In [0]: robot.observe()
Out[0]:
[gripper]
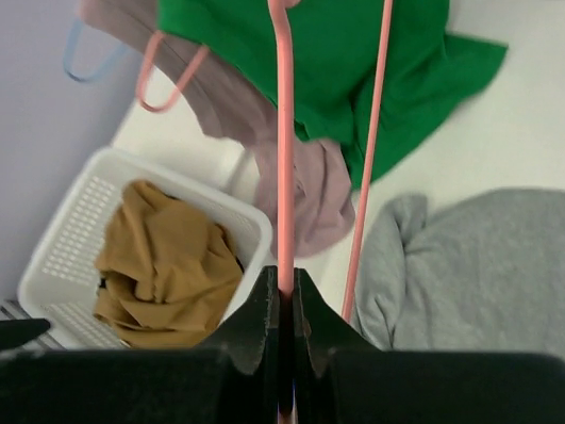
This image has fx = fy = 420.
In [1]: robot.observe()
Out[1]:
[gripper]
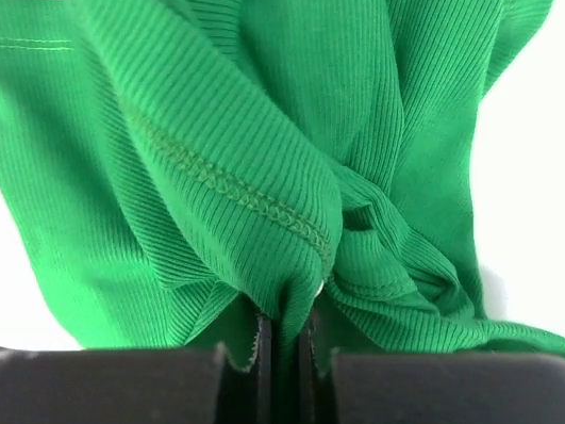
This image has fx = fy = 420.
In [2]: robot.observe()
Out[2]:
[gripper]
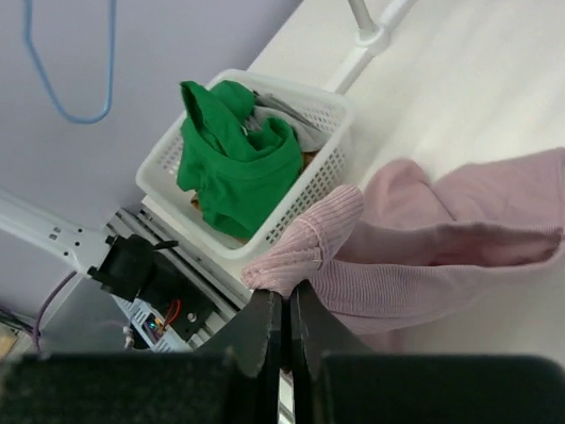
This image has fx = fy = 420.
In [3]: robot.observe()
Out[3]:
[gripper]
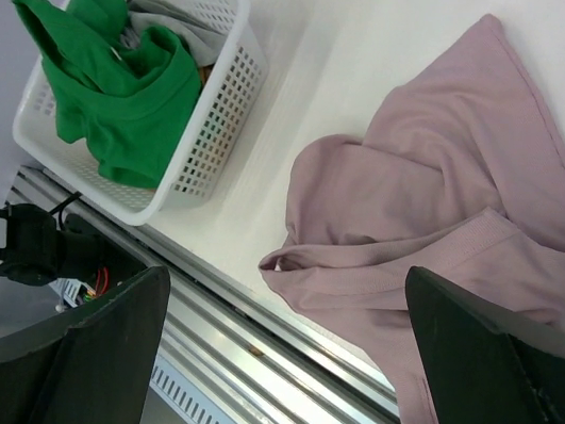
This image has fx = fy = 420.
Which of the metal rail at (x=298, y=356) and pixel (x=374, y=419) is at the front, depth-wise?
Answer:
It looks like pixel (x=374, y=419) is nearer.
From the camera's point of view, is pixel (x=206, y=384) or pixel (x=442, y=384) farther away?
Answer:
That's pixel (x=206, y=384).
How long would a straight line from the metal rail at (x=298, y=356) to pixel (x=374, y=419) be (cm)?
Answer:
Around 9.2 cm, point to point.
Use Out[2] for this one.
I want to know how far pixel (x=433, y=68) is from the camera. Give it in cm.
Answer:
Around 63.8 cm.
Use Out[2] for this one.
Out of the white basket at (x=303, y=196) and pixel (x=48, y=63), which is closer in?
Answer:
Pretty sure it's the white basket at (x=303, y=196).
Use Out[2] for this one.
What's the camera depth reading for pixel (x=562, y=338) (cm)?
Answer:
37.7 cm from the camera.
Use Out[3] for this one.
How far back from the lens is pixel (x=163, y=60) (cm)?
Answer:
I'd say 46.5 cm.
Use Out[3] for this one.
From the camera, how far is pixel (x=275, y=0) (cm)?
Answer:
It's roughly 52.2 cm from the lens.
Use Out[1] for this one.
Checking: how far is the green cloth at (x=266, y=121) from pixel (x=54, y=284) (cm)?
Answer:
Roughly 11.2 cm in a straight line.
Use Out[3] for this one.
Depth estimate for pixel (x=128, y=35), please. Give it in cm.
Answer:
Depth: 49.7 cm.
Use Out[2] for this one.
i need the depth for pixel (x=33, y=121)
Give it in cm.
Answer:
74.5 cm, roughly.
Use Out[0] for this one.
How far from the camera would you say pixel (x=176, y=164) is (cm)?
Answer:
Somewhere near 70.4 cm.
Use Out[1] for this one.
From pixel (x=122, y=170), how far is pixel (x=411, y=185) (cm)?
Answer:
Estimated: 9.9 cm.
